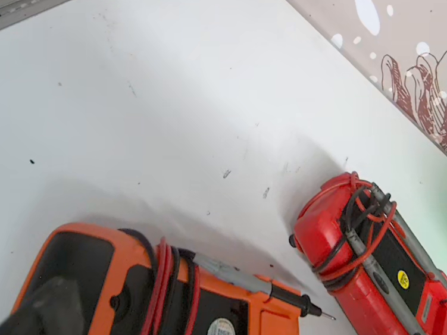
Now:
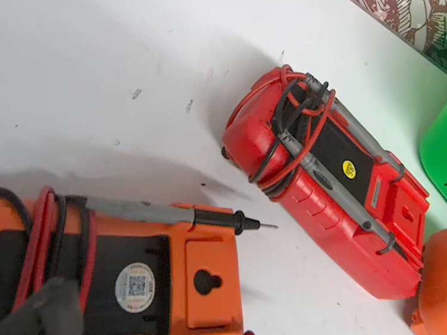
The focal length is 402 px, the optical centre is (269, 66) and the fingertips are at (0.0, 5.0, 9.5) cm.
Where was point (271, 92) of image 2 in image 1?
[341, 194]
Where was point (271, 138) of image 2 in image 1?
[339, 235]
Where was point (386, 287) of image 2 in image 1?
out of view
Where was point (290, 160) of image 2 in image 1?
[353, 259]
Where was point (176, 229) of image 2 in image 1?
[255, 297]
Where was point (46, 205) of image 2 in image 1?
[166, 252]
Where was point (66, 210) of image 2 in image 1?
[179, 260]
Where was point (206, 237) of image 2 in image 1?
[277, 311]
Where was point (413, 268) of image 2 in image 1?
out of view
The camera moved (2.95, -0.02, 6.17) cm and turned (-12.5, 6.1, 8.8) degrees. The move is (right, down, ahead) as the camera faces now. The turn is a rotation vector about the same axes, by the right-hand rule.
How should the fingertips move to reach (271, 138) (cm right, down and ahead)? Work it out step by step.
Same point in image 1: (339, 235)
Lens distortion: small
With the camera's turn undone = (339, 235) rotated by (12.5, -6.1, -8.8) degrees = (309, 129)
Parallax in x = 309 - 271 = 38 px
Pixels from centre = 309 - 269 = 40 px
Depth = (focal length * move right - pixels from centre * move ahead) / parallax = (402 * 2.95 - 40 * 6.17) / 38 = (1185.9 - 246.8) / 38 = 939.1 / 38 = 24.7 cm
Right of the camera: about 0.1 cm
Down from the camera: about 4.2 cm
Offset = (right, down, depth) - fingertips = (0.1, 4.2, 24.7) - (0.0, 5.0, 9.5) = (0.1, -0.8, 15.2) cm
Would the fingertips close on that exact spot? no
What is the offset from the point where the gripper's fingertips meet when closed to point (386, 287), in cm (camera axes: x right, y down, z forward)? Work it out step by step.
Same point in image 1: out of view, so can't triangulate
Depth by eye: about 28.0 cm
Right of the camera: about 8.2 cm
Down from the camera: about 14.5 cm
Offset = (right, down, depth) - fingertips = (8.2, 14.5, 28.0) - (0.0, 5.0, 9.5) = (8.2, 9.5, 18.5) cm
Would the fingertips close on that exact spot? no
